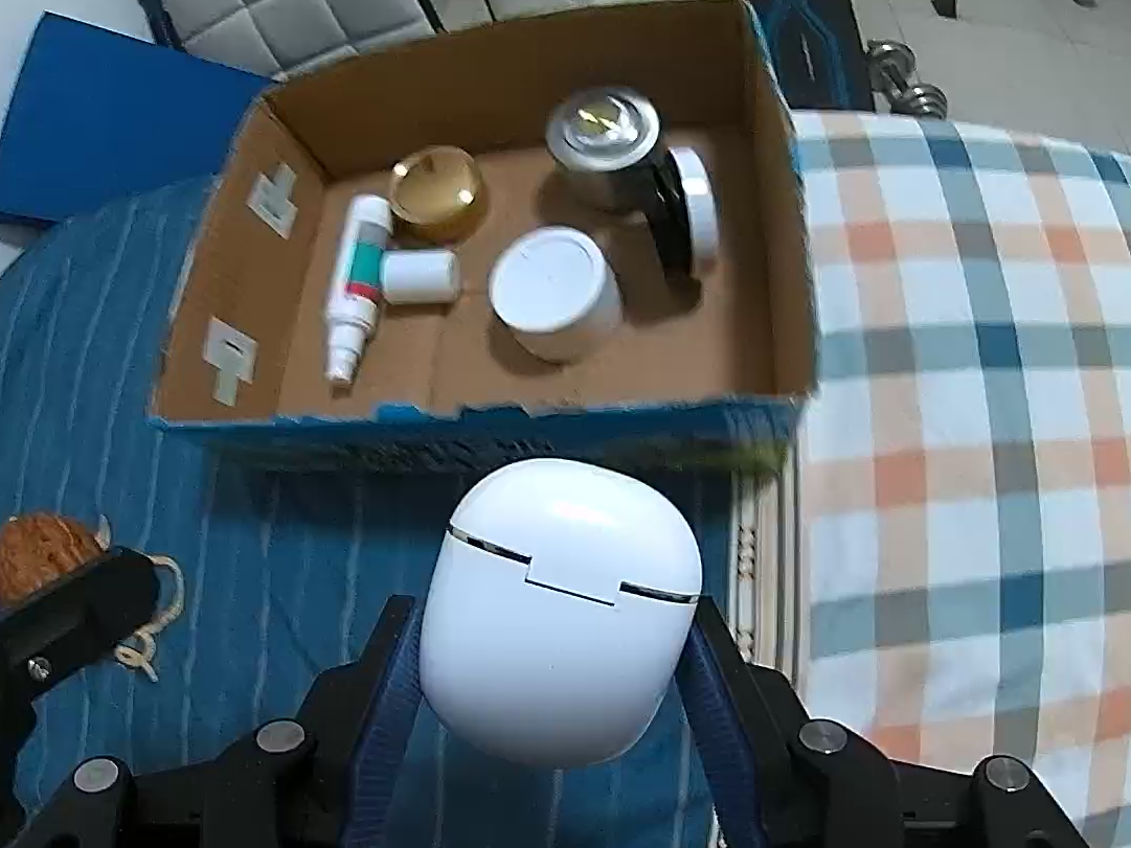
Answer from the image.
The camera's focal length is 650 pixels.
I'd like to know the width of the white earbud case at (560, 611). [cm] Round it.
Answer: about 4 cm
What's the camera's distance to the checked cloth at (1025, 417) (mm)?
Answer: about 284 mm
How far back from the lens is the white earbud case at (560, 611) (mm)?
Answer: about 100 mm
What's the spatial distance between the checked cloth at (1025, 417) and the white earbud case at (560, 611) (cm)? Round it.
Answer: about 32 cm
